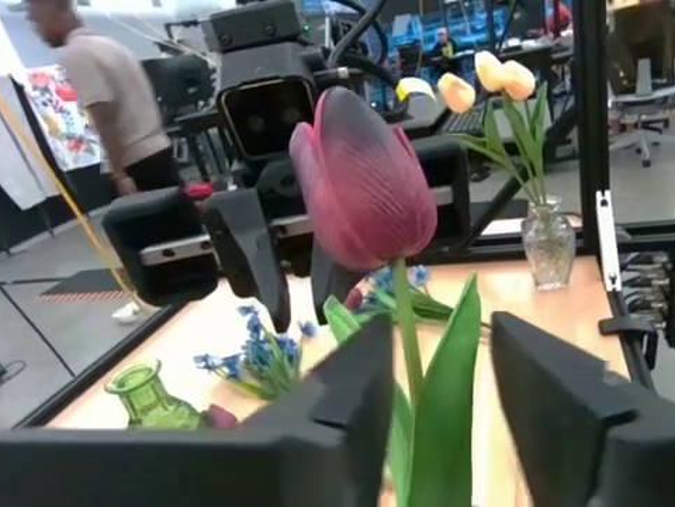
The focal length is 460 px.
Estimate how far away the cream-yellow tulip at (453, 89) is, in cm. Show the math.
Actual size ~ 4.7 cm
Edges: (441, 77), (471, 107)
Size in the image = sqrt((471 - 441)**2 + (107 - 77)**2) = 42 px
Distance = focal length * actual size / size in the image = 460 * 4.7 / 42 = 51.5 cm
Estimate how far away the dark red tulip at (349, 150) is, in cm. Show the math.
Actual size ~ 4.6 cm
Edges: (328, 91), (390, 260)
Size in the image = sqrt((390 - 328)**2 + (260 - 91)**2) = 180 px
Distance = focal length * actual size / size in the image = 460 * 4.6 / 180 = 11.8 cm
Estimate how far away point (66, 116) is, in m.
5.258
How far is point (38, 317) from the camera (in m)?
3.277
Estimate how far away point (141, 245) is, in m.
0.244
